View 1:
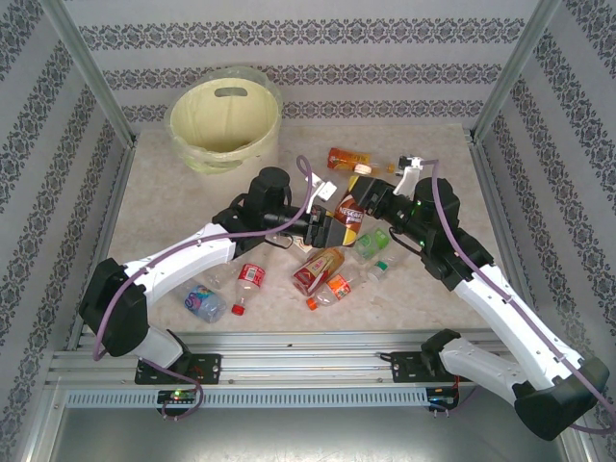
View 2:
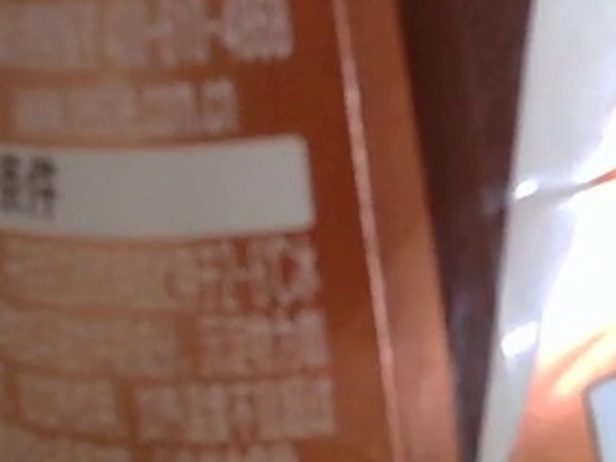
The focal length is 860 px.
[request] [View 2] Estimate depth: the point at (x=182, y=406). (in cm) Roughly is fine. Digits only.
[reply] 5
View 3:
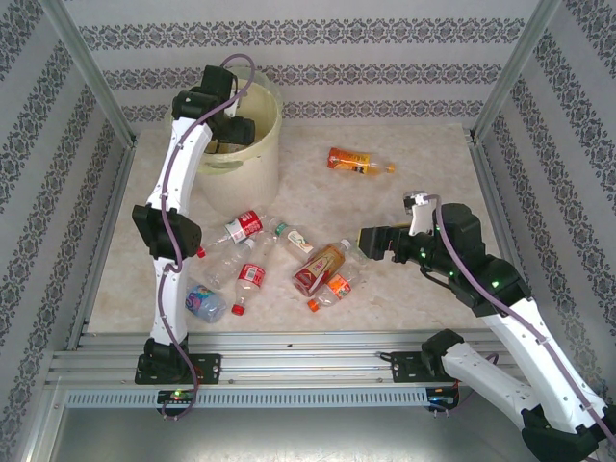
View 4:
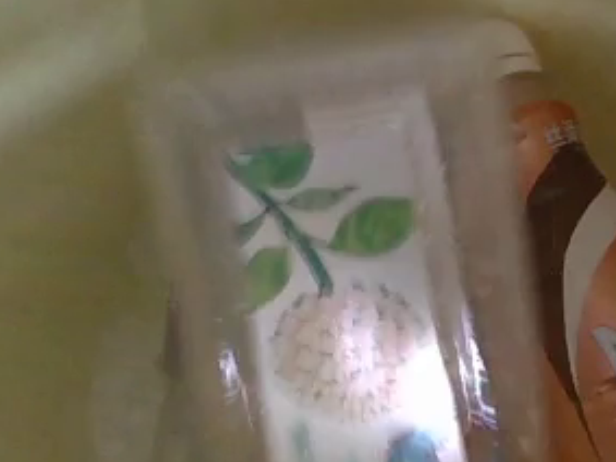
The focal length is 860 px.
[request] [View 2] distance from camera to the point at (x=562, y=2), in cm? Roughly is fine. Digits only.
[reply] 4
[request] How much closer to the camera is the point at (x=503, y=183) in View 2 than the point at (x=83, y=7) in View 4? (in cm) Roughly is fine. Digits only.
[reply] 13
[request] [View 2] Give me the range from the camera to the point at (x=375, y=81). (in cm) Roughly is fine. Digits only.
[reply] 4
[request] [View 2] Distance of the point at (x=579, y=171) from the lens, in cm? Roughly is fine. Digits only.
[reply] 5
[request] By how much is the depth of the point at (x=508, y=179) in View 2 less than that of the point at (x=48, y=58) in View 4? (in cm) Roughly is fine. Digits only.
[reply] 14
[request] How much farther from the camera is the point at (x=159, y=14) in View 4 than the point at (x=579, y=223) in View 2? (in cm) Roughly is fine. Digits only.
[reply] 14
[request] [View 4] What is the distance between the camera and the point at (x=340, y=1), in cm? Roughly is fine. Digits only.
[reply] 18
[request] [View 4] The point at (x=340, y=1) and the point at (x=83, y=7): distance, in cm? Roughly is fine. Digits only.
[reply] 5
